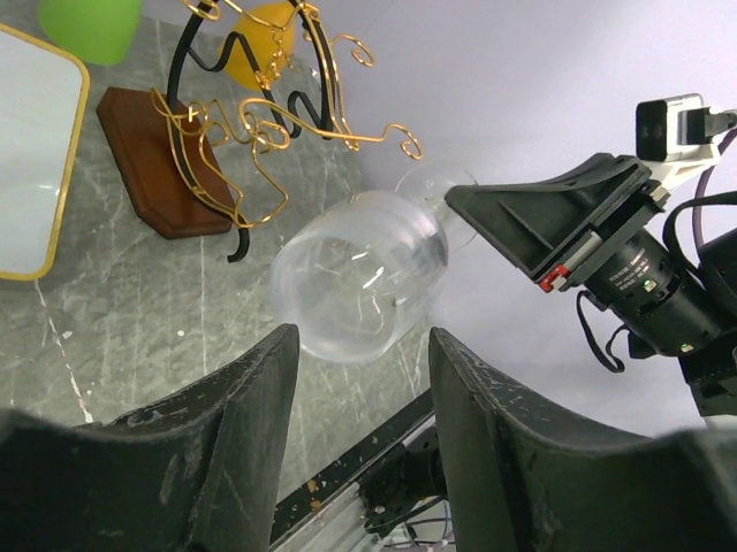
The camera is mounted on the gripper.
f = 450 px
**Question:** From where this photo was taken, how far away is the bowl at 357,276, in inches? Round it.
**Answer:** Around 7 inches.

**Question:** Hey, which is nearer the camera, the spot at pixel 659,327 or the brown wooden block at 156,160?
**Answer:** Pretty sure it's the spot at pixel 659,327.

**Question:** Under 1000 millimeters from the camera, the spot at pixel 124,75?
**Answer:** yes

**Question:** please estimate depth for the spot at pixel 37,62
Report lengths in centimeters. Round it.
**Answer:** That's 39 centimeters.

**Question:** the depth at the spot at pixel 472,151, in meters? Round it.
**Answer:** About 0.81 meters from the camera.

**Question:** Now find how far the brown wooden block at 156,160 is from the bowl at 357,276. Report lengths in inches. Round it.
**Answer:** Around 19 inches, point to point.

